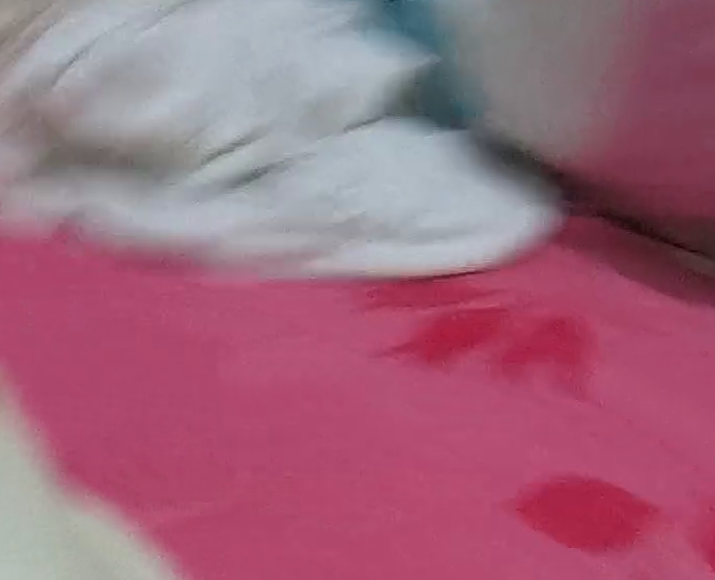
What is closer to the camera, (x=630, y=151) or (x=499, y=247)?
(x=630, y=151)

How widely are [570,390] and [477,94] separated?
211mm

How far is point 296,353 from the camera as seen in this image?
0.45m

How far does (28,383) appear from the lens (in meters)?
0.42

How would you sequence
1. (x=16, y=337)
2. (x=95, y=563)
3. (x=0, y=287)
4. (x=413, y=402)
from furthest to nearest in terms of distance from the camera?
(x=0, y=287), (x=16, y=337), (x=413, y=402), (x=95, y=563)

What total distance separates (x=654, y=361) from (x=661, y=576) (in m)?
0.18

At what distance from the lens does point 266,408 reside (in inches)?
15.68

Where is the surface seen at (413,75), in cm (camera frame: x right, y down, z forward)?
(3.9, -16.3, 57.0)

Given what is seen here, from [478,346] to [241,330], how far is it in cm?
14.2

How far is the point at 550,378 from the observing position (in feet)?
1.38

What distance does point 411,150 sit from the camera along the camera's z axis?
0.59 metres

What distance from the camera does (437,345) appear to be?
457mm

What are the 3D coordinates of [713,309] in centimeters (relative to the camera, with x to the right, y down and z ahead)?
(23.8, 0.6, 48.7)

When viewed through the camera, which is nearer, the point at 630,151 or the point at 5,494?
the point at 5,494

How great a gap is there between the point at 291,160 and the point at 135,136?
11.5 centimetres

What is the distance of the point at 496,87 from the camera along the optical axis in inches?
19.13

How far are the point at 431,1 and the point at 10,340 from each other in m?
0.40

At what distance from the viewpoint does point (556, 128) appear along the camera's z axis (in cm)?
46.7

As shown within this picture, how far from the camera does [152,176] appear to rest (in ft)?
1.70

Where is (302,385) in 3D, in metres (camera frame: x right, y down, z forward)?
(-0.030, 0.051, 0.420)

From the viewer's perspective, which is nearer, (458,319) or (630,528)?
(630,528)

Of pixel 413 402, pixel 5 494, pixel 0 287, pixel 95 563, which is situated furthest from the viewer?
pixel 0 287

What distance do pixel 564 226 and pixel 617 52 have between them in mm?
147
